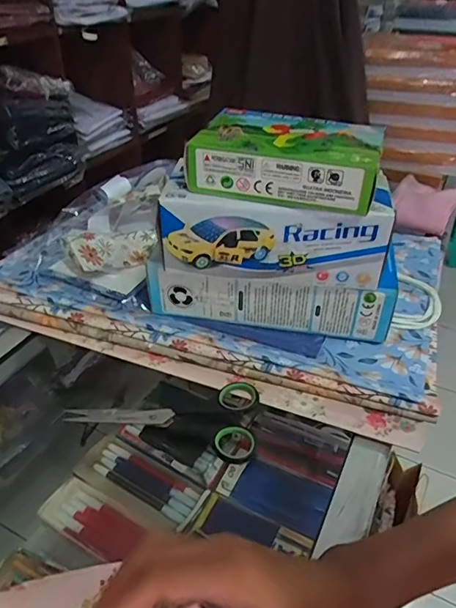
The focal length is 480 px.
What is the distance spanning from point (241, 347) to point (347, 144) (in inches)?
7.66

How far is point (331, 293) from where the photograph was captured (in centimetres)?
43.3

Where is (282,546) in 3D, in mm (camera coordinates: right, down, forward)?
(59, 264, 517)

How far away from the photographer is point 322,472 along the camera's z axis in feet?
1.952

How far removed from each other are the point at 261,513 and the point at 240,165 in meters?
0.397

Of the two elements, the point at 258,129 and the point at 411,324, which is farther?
the point at 411,324

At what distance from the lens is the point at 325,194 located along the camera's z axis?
360mm

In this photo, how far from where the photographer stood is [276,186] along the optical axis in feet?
1.213

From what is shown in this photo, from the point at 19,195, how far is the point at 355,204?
89.0cm

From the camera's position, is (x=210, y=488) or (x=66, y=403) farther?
(x=66, y=403)

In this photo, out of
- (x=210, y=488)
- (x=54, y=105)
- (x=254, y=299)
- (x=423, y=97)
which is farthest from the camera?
(x=54, y=105)

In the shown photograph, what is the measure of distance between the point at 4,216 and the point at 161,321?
2.311ft

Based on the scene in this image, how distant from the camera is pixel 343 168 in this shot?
34.5cm

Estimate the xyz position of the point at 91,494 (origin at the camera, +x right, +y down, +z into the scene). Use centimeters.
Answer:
(-16.4, 22.8, 57.1)

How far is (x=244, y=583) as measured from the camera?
0.222 m

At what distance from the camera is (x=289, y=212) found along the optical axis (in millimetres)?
382

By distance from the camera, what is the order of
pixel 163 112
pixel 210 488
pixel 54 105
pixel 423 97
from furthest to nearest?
pixel 163 112, pixel 54 105, pixel 423 97, pixel 210 488

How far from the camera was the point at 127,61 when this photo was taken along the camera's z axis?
4.098 ft

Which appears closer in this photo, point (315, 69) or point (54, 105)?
point (315, 69)

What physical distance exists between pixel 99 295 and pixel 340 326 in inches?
10.19

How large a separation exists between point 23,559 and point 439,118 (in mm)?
809

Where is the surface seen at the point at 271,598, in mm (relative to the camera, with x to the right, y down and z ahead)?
(21, 138, 223)

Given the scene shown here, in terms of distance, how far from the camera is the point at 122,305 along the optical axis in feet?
1.642
